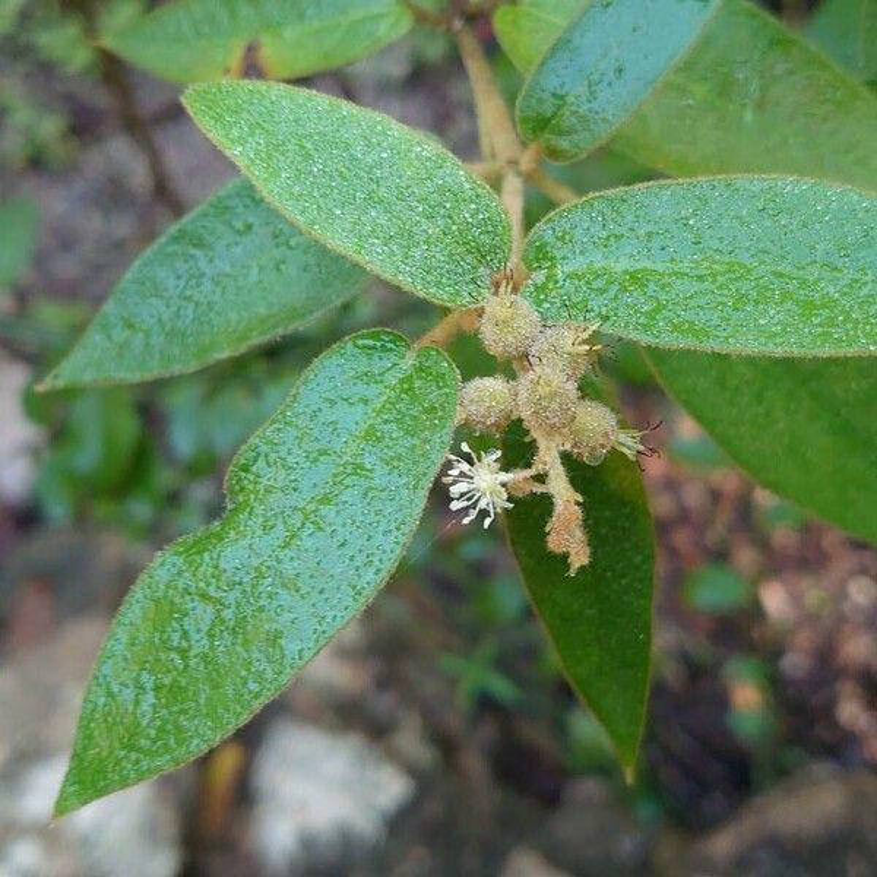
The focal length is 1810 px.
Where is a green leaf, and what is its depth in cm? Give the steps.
Location: (271, 563)
Edges: (60, 813), (437, 352)
Apparent span = √((437 - 60)² + (813 - 352)²) = 596 px
Physical span ≈ 5.4 cm
Depth = focal length · physical span / apparent span = 1810 · 5.4 / 596 = 16.4 cm
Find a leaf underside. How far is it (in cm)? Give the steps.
Location: (595, 591)
Edges: (569, 462), (630, 769)
Apparent span = √((630 - 569)² + (769 - 462)²) = 313 px
Physical span ≈ 3.3 cm
Depth = focal length · physical span / apparent span = 1810 · 3.3 / 313 = 19.1 cm
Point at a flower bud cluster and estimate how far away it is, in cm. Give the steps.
Location: (538, 414)
Edges: (509, 274), (570, 572)
Apparent span = √((570 - 509)² + (572 - 274)²) = 304 px
Physical span ≈ 2.8 cm
Depth = focal length · physical span / apparent span = 1810 · 2.8 / 304 = 16.7 cm
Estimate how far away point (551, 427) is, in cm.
16.7
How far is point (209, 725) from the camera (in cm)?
15.8
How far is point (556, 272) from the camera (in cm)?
17.6
